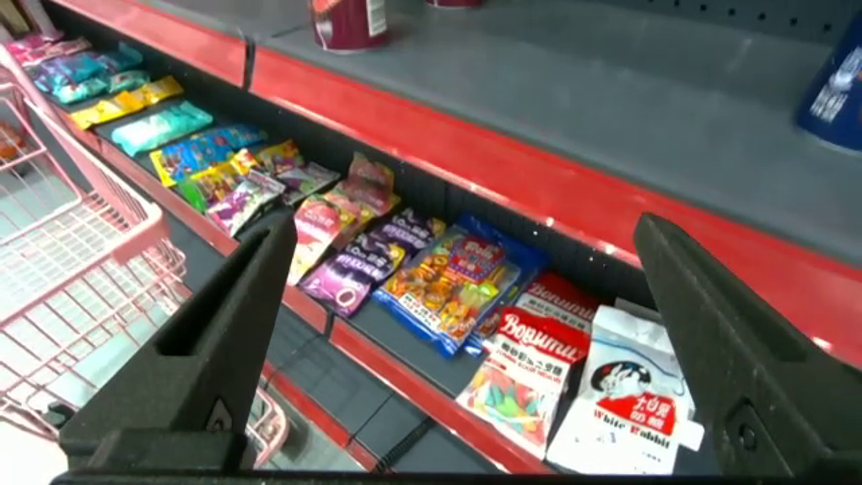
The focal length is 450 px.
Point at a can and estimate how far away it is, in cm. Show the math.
Location: (352, 28)
Edge pixels: (314, 26), (387, 26)
Size in pixels = 387 - 314 = 73 px
Physical size ≈ 5.9 cm
Distance = focal length × physical size / size in pixels = 450 × 5.9 / 73 = 36.4 cm
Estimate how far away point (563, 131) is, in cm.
28.5
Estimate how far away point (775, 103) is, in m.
0.323
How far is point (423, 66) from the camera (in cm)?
36.0
